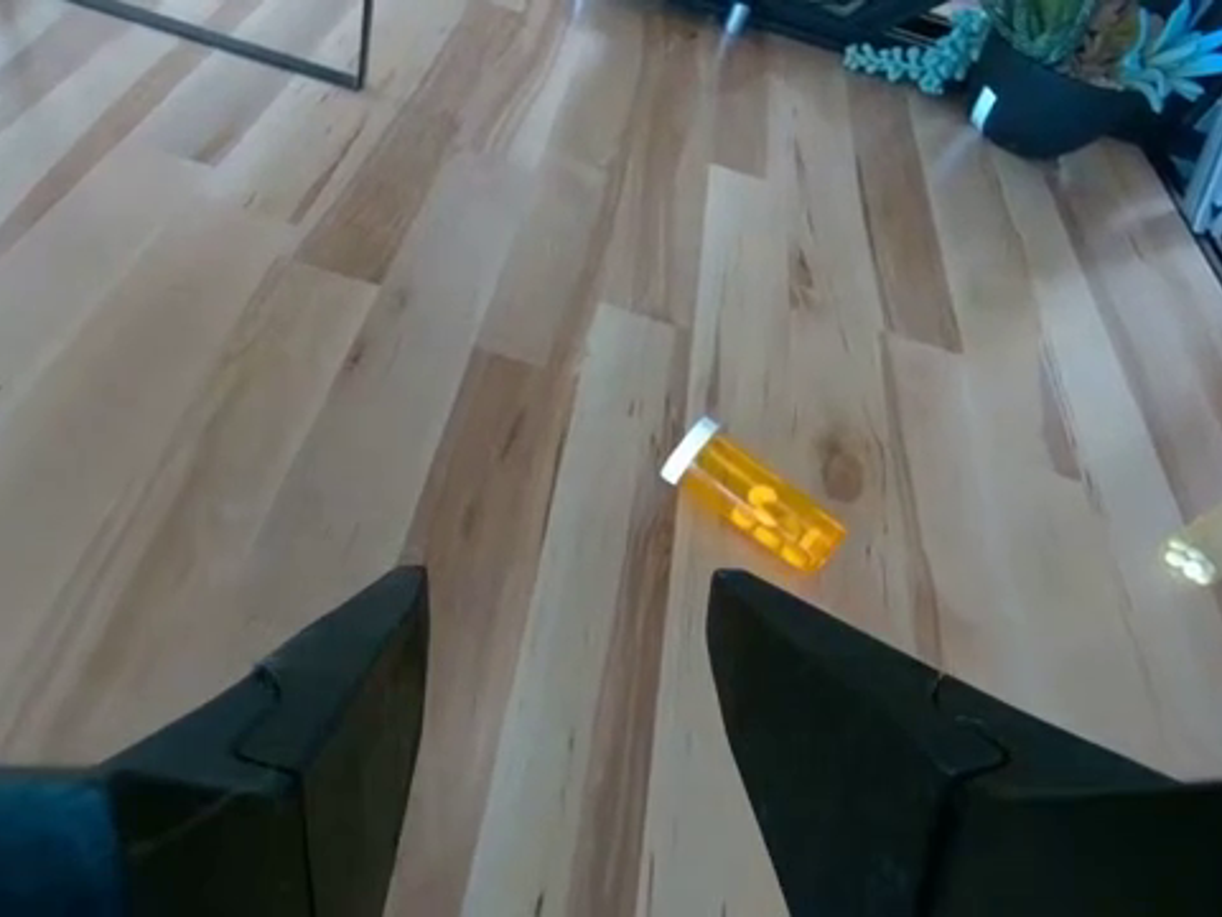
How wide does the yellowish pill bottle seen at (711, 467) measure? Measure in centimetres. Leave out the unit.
2.3

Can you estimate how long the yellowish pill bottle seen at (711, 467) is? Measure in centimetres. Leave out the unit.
6.5

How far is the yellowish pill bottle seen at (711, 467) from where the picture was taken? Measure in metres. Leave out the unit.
0.296

